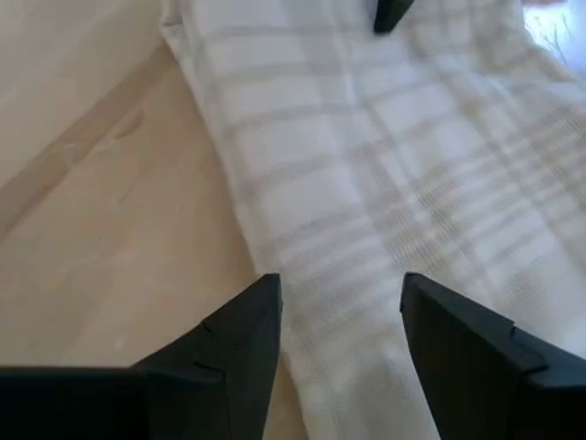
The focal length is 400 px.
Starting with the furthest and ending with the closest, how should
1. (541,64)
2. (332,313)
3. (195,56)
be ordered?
(541,64)
(195,56)
(332,313)

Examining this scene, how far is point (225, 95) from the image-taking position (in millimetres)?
160

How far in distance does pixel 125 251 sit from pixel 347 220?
0.085 metres

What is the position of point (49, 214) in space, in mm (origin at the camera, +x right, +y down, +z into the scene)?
(-93, -2, 150)

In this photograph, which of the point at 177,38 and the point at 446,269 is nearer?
the point at 446,269

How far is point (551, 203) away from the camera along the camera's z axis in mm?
176

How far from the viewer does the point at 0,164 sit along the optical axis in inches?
6.10

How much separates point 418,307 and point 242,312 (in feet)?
0.135

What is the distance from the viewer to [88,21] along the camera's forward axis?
197 mm

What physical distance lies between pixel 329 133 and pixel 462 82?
0.090 metres

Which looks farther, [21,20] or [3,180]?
[21,20]

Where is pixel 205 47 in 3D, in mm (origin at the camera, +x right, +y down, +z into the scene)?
(-37, -73, 167)

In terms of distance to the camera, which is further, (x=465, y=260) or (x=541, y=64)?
(x=541, y=64)

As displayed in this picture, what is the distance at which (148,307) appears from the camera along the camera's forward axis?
0.141m

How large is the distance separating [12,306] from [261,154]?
4.00 inches

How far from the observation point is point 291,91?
17.1 centimetres

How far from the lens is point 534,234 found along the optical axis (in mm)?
167

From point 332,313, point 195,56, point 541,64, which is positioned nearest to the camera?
point 332,313

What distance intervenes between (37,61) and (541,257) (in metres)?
0.237

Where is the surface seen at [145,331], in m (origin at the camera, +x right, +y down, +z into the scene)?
(-0.051, 0.039, 0.137)

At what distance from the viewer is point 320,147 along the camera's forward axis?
0.537 ft

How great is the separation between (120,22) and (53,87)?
0.052 metres

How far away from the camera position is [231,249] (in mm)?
156
